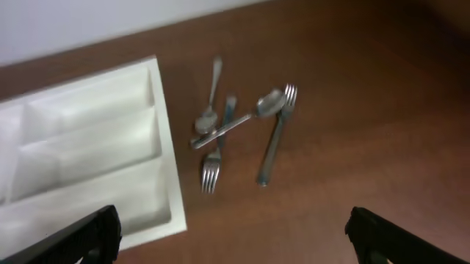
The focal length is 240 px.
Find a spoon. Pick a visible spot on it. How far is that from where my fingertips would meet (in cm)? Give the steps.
Where the fingertips would meet: pixel (232, 218), depth ≈ 9.5 cm
Spoon: pixel (269, 103), depth ≈ 43.9 cm
Forward = object depth - fingertip depth = 43.9 - 9.5 = 34.4 cm
Right of the fingertips ≈ 6.8 cm
Down from the fingertips ≈ -8.5 cm
Total distance = √(forward² + right² + down²) = √(34.4² + 6.8² + (-8.5)²) = 36.1 cm
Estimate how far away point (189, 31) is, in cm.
56.0
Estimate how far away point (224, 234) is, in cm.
34.3
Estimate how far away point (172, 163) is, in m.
0.348
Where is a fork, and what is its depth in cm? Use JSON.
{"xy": [263, 179], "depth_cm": 37.4}
